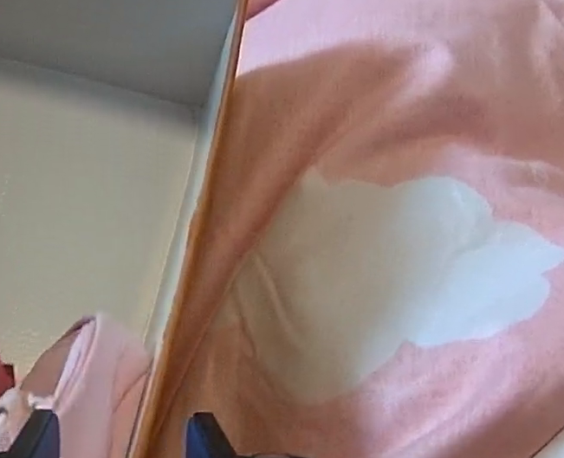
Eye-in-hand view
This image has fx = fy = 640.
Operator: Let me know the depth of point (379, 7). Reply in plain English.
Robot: Its depth is about 34.4 cm.
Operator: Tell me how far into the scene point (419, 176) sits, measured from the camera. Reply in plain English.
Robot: Maybe 28.1 cm.
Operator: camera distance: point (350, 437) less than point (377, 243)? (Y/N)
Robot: Y
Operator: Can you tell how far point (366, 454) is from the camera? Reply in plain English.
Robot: Around 19.6 cm.
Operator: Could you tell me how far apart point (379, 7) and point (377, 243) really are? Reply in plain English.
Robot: Approximately 15.6 cm.
